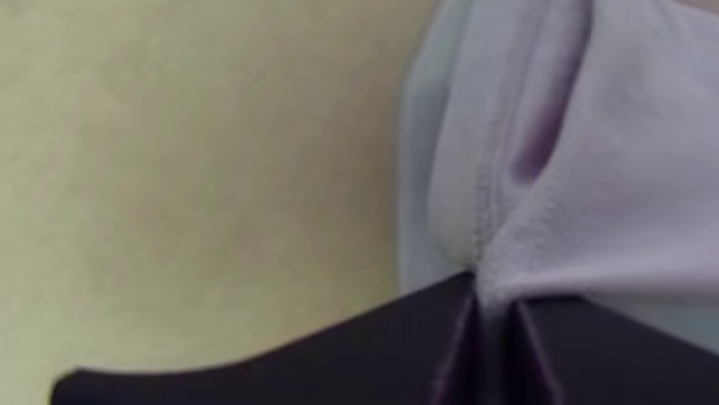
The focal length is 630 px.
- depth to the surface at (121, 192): 5.6 inches
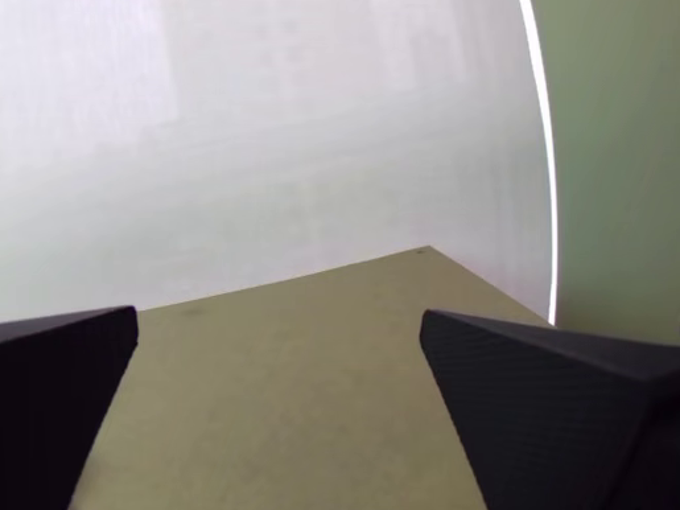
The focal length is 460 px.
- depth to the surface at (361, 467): 10.0 inches
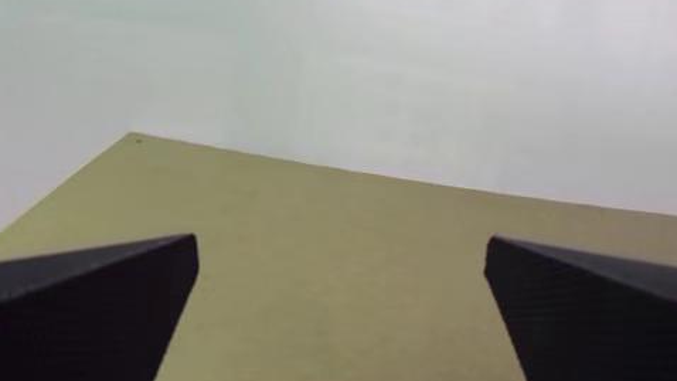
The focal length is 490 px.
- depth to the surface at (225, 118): 22.2 inches
